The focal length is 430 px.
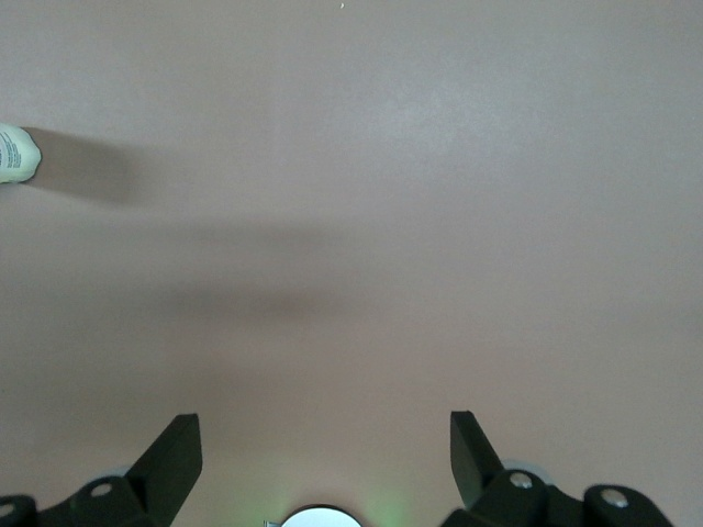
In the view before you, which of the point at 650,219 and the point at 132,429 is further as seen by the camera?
the point at 132,429

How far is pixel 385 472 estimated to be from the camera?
0.646m

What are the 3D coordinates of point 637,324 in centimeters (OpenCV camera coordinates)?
(39.7, 8.3, 59.1)

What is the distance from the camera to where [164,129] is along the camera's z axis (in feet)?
1.750

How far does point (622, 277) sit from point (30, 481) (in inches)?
36.28

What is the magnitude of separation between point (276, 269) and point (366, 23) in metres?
0.326

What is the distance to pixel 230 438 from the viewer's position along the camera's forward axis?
63.3 centimetres

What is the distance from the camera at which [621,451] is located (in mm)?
636

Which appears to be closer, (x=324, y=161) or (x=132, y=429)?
(x=324, y=161)

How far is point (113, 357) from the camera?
603 mm

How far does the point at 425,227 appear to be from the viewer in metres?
0.561

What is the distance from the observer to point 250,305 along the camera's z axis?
585mm

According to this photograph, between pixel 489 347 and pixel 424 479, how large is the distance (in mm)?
233

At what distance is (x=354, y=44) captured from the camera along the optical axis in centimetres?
51.2

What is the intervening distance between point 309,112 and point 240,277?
0.234 metres

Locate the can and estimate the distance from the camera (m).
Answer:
(17, 154), 0.495 m

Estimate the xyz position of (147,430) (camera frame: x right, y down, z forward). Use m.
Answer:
(-0.308, 0.247, 0.629)

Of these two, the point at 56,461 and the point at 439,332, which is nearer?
the point at 439,332
